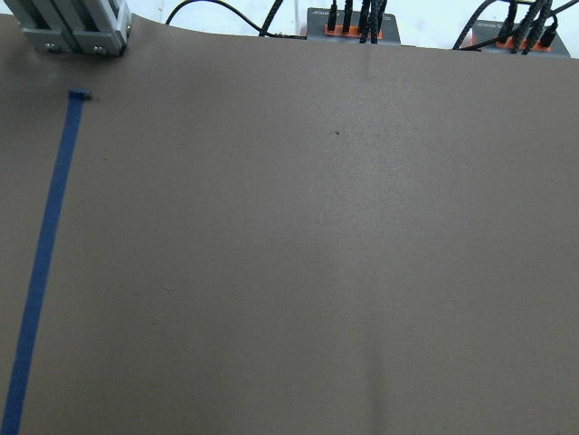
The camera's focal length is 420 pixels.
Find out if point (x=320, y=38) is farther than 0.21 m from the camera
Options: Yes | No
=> Yes
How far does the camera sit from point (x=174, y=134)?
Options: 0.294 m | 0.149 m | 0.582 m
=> 0.294 m
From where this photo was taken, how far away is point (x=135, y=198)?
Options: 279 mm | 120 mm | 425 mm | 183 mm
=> 279 mm
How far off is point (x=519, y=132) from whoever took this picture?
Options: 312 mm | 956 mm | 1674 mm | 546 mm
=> 312 mm
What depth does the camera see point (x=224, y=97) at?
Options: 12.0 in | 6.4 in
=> 12.0 in
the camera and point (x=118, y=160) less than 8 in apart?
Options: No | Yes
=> No
